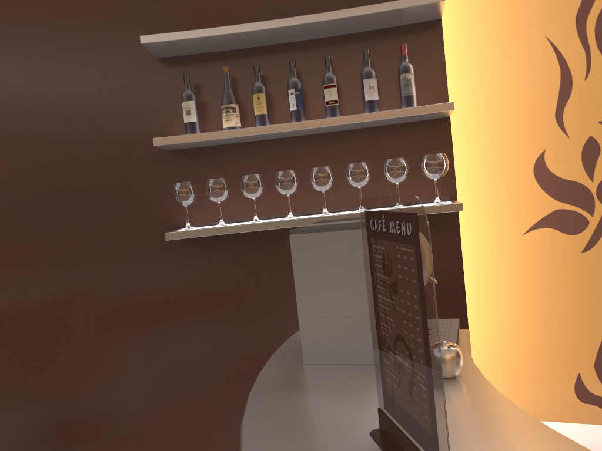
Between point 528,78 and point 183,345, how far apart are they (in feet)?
7.86

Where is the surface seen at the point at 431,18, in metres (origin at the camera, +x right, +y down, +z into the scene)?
(0.59, -0.94, 2.36)

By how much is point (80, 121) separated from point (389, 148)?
149 centimetres

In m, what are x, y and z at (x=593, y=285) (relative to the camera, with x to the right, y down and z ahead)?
(1.66, 0.34, 2.95)

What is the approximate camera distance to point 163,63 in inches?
99.2

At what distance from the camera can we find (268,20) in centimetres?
225

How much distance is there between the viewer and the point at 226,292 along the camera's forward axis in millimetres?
2598

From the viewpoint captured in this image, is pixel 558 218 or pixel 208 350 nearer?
pixel 208 350

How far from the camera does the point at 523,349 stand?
10.3ft

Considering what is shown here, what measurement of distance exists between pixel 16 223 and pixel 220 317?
3.53ft

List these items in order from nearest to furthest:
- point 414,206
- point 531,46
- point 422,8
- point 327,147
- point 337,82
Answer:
point 414,206
point 422,8
point 337,82
point 327,147
point 531,46

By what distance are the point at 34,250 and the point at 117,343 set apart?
1.97ft

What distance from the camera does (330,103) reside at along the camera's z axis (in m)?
2.34

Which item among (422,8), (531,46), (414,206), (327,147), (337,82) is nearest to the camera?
(414,206)

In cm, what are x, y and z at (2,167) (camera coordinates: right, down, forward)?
(-142, -28, 248)

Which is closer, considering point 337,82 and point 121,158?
point 337,82

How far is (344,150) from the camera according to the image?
2504 mm

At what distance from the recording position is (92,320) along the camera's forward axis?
2.57m

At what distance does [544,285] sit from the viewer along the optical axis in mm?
3052

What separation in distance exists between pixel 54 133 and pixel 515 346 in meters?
2.82

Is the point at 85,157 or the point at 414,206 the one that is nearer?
the point at 414,206

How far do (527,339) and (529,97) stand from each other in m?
1.42

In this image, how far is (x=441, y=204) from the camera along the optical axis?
89.8 inches
